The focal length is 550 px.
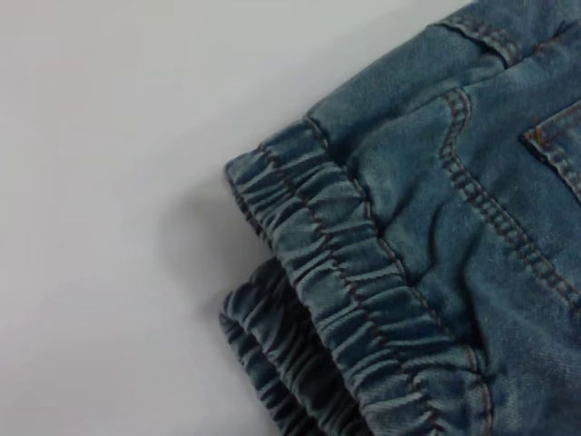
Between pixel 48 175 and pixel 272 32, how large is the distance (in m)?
0.133

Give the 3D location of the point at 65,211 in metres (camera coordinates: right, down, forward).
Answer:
(-0.097, -0.005, 0.246)

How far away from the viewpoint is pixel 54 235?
24.2 centimetres

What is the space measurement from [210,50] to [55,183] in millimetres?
102

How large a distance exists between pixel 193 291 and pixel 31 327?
6.7cm

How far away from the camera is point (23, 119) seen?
0.872 feet

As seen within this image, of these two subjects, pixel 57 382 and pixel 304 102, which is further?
pixel 304 102

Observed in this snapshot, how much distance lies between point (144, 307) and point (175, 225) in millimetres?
38

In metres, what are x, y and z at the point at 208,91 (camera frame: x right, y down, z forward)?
(-0.037, -0.065, 0.274)

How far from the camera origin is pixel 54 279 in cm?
23.5

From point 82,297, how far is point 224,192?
2.96 inches

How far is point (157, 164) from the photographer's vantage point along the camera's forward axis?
256 millimetres

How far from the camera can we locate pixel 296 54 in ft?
0.935

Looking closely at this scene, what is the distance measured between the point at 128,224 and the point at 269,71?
0.105 metres

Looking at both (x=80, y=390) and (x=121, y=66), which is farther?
(x=121, y=66)

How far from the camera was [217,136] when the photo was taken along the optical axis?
0.263 meters

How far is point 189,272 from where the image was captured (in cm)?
23.6

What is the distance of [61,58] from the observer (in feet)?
0.921

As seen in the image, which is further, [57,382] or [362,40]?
[362,40]

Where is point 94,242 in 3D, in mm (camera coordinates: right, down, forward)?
(-82, 9, 241)

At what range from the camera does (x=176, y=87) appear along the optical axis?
0.275 metres
